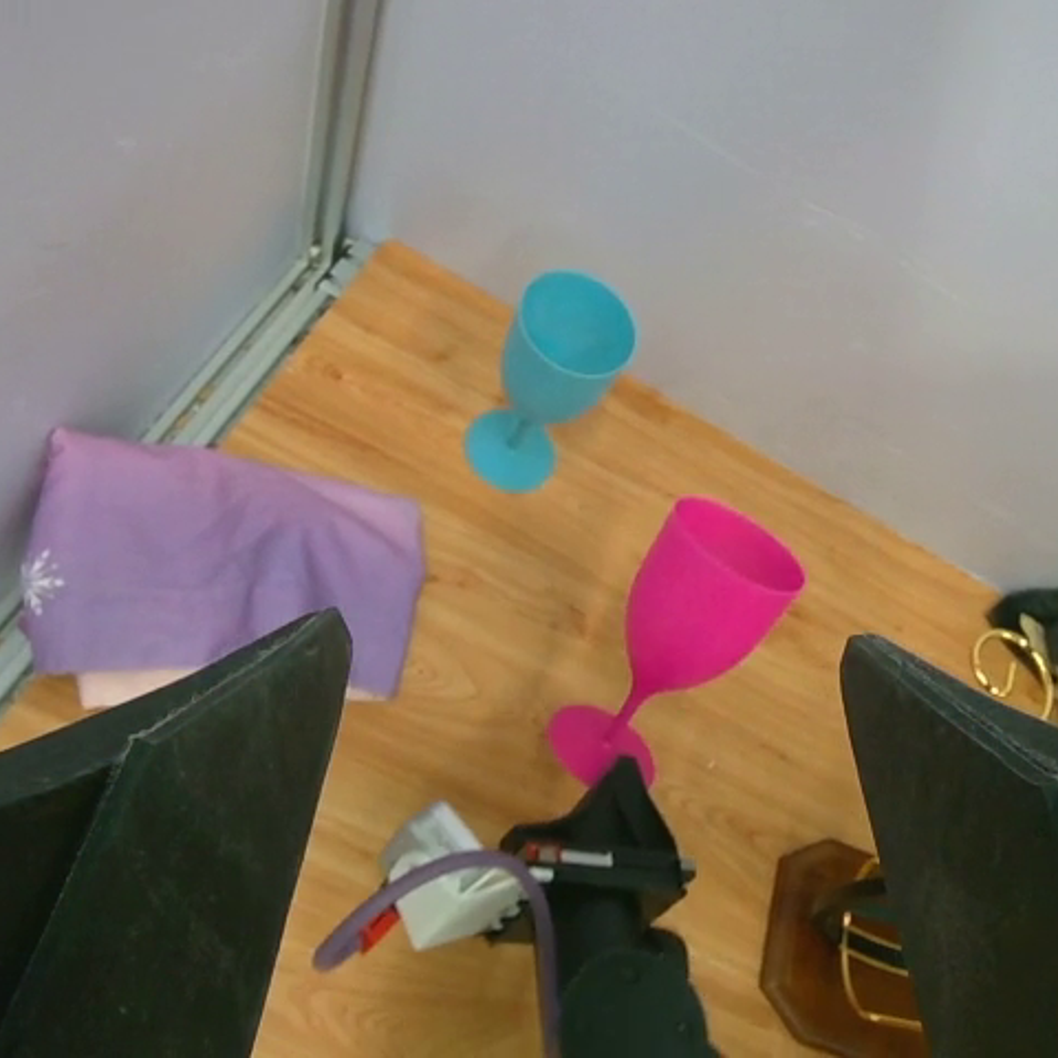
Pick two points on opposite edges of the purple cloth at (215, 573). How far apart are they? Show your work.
Real span ≈ 22.9 cm
Edge pixels: (30, 546), (416, 604)
Apparent span = sqrt((416 - 30)^2 + (604 - 546)^2) = 390 px
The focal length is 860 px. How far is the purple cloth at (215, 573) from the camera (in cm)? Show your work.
Distance = focal length * real span / apparent span = 860 * 22.9 / 390 = 50.5 cm
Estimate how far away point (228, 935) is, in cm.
10.5
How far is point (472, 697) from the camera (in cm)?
59.8
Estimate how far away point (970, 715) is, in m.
0.103
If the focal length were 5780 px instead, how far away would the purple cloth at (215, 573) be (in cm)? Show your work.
Distance = focal length * real span / apparent span = 5780 * 22.9 / 390 = 339.4 cm
